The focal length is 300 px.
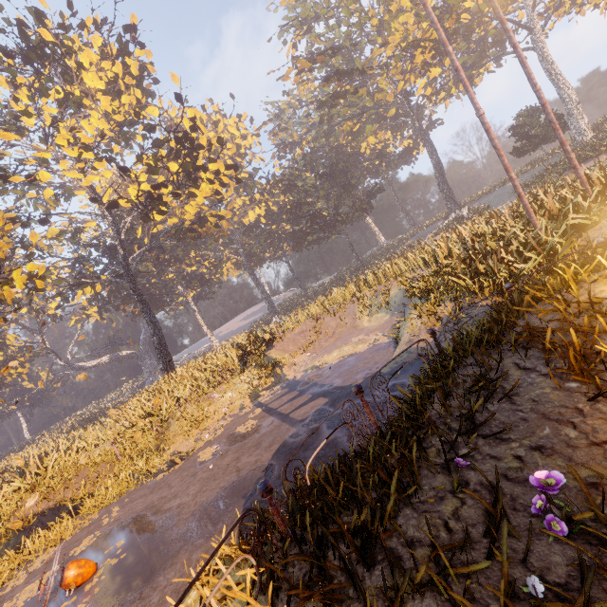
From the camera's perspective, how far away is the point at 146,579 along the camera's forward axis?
5012 millimetres

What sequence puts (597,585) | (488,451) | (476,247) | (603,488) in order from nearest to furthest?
1. (597,585)
2. (603,488)
3. (488,451)
4. (476,247)

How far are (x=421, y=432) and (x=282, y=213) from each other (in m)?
53.2

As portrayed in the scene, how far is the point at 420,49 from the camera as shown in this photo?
29328 mm

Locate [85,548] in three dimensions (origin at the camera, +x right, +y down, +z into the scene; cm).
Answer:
(-519, 585, 724)

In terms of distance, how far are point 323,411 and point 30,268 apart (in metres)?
12.7

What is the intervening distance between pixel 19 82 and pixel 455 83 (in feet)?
132

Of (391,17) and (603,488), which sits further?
(391,17)

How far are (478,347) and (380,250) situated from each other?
50077mm

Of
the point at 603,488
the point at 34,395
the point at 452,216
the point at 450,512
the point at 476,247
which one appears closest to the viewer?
the point at 603,488

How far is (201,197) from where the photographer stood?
2595cm

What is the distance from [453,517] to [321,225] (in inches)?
1522

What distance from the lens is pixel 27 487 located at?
11.2m

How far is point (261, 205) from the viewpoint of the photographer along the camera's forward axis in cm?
5134

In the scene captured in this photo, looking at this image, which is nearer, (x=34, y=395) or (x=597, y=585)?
(x=597, y=585)

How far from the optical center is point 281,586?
2646 millimetres

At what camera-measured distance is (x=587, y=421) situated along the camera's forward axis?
9.12 feet

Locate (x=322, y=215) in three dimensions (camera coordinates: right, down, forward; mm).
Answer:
(2448, -11048, 38219)

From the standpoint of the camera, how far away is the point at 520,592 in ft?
5.82

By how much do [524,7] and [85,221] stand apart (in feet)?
142

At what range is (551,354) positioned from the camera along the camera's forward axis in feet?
12.4

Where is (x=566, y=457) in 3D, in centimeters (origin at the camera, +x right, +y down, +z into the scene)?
(219, 128, 252)
